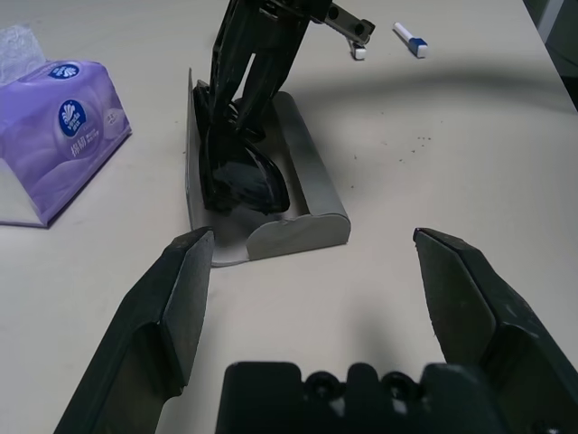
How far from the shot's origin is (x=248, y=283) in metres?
0.191

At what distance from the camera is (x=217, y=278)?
195mm

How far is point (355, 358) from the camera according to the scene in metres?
0.157

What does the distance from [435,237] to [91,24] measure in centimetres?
71.6

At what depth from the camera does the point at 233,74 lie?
0.186 m

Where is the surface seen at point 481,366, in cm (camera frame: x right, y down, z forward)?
(4.6, 3.5, 8.4)

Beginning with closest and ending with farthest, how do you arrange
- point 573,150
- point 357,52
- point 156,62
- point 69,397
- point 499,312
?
point 499,312, point 69,397, point 573,150, point 357,52, point 156,62

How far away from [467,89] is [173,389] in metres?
0.366

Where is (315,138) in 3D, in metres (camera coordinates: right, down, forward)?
(0.022, -0.066, 0.292)

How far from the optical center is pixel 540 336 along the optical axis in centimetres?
7.5

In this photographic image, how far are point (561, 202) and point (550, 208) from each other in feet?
0.035

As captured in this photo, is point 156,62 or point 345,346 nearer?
point 345,346

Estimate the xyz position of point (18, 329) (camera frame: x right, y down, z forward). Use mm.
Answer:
(-137, 56, 178)

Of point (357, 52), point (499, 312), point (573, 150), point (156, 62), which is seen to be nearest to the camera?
point (499, 312)

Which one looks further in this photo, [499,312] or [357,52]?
[357,52]

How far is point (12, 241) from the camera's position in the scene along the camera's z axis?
0.740ft

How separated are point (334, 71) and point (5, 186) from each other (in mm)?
319

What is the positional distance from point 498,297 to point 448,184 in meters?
0.171

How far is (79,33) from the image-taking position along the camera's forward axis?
1.884 feet

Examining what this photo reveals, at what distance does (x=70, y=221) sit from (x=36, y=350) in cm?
9.4

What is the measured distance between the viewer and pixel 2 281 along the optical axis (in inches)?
7.95

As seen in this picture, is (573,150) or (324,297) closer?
(324,297)

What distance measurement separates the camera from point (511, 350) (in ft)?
0.258
